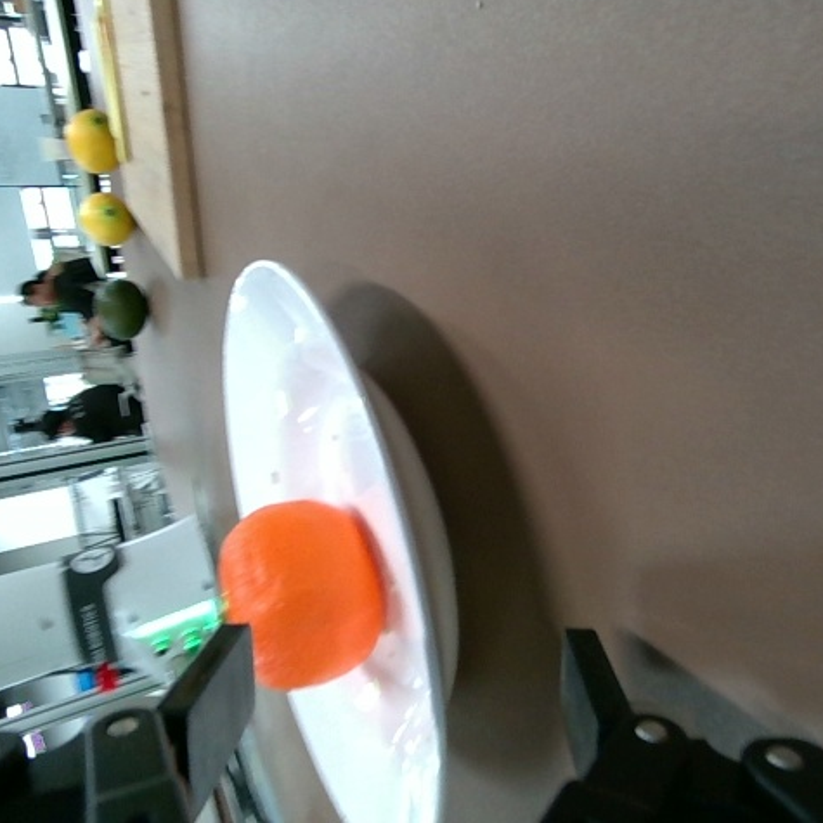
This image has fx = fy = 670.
- width (the orange): 6.3 cm
- the orange depth: 24.3 cm
